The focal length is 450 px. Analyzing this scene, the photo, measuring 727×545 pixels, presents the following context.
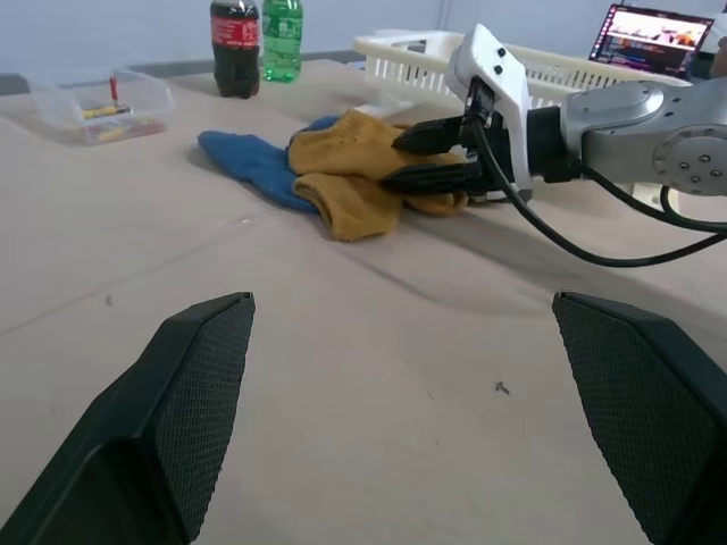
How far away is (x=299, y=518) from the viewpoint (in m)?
0.161

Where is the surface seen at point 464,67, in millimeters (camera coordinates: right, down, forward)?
(63, -130, 274)

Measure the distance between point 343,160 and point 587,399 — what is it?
0.317 m

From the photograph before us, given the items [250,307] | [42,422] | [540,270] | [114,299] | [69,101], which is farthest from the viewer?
[69,101]

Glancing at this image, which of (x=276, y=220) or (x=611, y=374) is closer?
(x=611, y=374)

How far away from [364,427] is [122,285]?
0.547 feet

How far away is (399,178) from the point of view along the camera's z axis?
361 mm

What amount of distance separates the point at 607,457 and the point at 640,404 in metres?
0.016

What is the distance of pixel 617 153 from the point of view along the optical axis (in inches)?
11.03

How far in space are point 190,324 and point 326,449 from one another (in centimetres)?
12.8

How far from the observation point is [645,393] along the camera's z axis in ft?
0.229

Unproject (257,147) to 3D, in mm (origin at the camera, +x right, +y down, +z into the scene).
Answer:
(-102, -126, 433)

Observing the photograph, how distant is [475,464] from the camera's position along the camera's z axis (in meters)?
0.187

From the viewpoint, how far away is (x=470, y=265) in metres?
0.318

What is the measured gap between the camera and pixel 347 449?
187mm

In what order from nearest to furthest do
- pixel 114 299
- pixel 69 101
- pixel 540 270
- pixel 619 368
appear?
pixel 619 368, pixel 114 299, pixel 540 270, pixel 69 101

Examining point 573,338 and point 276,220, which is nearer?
point 573,338

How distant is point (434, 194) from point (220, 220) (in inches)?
6.65

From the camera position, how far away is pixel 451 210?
37.7 cm

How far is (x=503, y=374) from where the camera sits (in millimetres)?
232

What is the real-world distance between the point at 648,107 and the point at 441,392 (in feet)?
0.714

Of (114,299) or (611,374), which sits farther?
(114,299)

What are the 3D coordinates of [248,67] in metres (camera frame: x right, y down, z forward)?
(-0.150, -0.275, 0.580)
